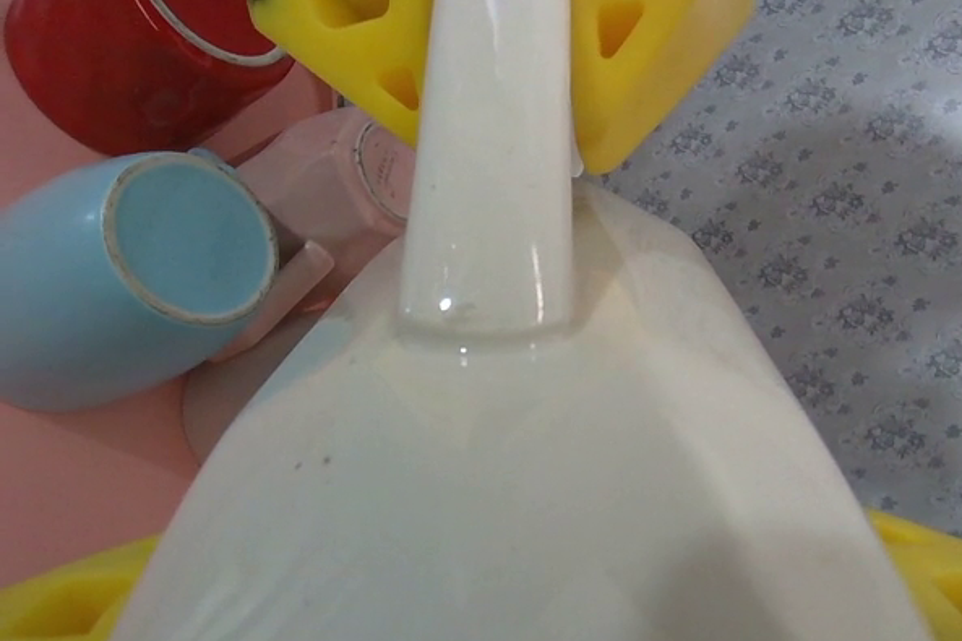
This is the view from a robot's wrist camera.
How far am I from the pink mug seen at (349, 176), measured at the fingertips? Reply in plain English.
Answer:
Straight-line range from the fingertips to the pink mug seen at (349, 176): 19.3 cm.
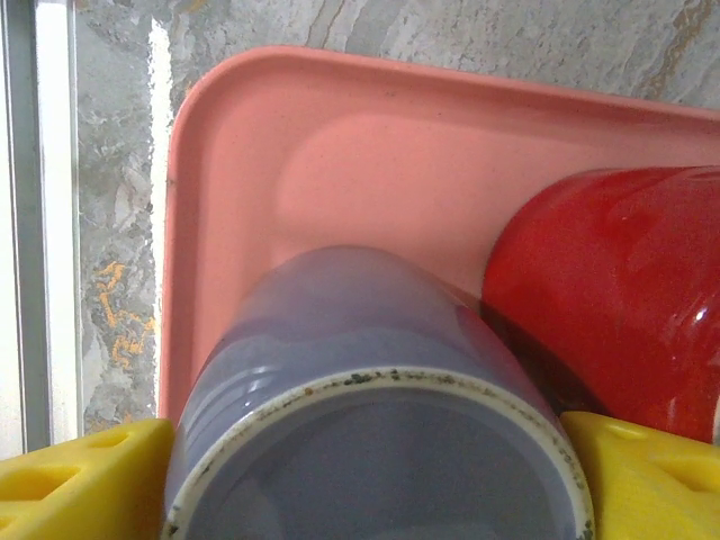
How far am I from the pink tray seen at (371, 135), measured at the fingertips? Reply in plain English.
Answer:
Straight-line range from the fingertips to the pink tray seen at (371, 135): 9.2 cm.
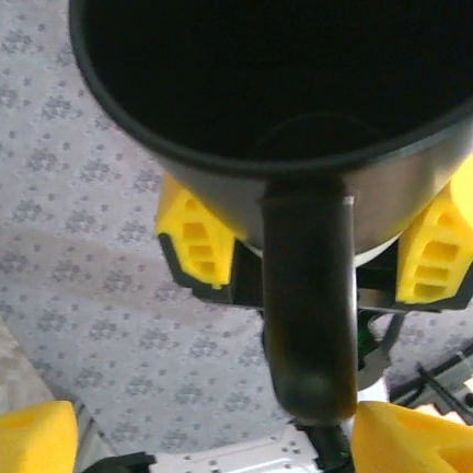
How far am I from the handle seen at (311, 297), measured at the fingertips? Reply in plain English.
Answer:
Straight-line range from the fingertips to the handle seen at (311, 297): 4.0 cm.
